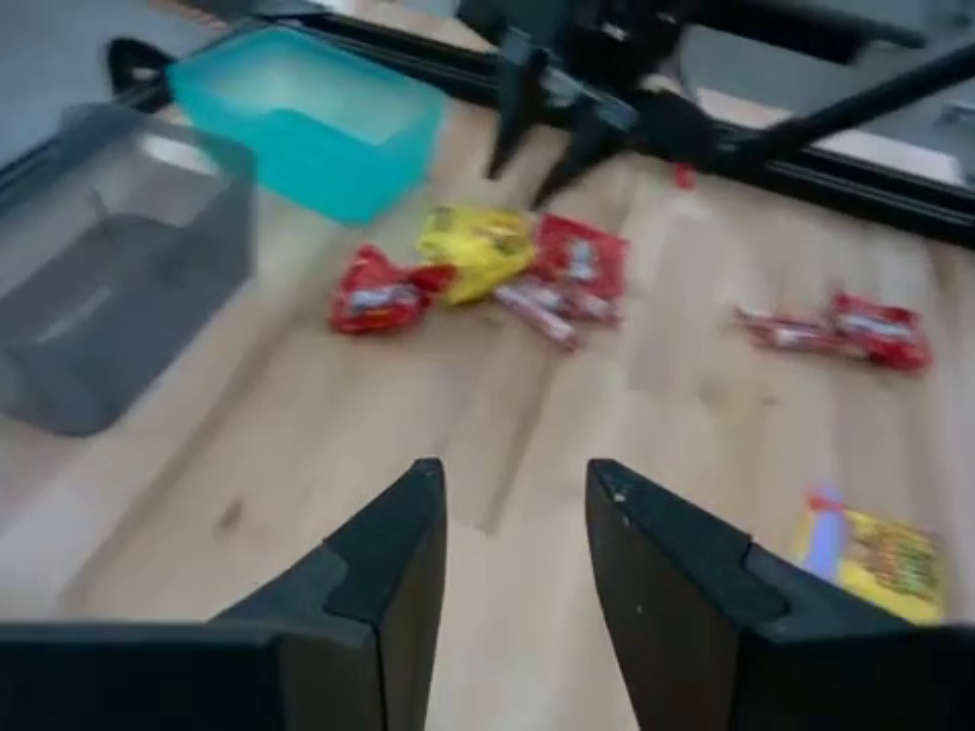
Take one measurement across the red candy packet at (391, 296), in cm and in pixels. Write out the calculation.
True size ≈ 5.9 cm
Endpoints: (340, 284), (427, 306)
Apparent size = √((427 - 340)² + (306 - 284)²) = 90 px
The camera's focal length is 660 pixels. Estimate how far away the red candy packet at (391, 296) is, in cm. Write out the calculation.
Distance from the camera = focal length · true size / apparent size = 660 · 5.9 / 90 = 43.3 cm
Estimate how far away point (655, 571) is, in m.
0.077
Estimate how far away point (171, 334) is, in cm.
38.4
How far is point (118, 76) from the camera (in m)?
0.590
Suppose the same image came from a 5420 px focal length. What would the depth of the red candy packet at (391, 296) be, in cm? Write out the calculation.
Distance from the camera = focal length · true size / apparent size = 5420 · 5.9 / 90 = 355.3 cm
